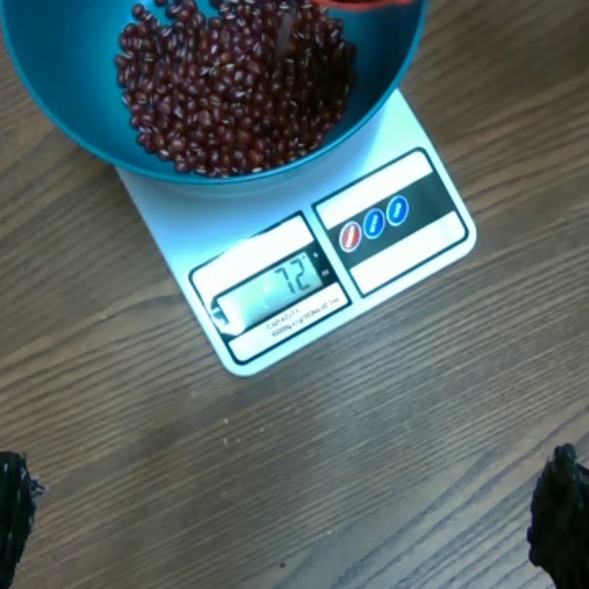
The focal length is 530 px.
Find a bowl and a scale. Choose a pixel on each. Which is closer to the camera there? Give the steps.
Bowl: at (58, 31), depth ≈ 23.1 cm
Scale: at (292, 256), depth ≈ 27.6 cm
Depths: 23.1 < 27.6
Closer: bowl
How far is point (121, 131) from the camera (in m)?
0.251
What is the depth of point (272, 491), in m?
0.281
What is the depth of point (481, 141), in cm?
30.4
